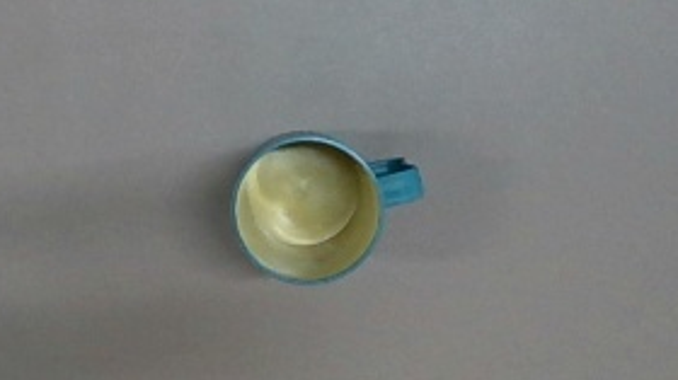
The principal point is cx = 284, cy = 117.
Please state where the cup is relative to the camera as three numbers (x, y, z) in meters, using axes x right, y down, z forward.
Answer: (0.018, 0.052, 0.599)
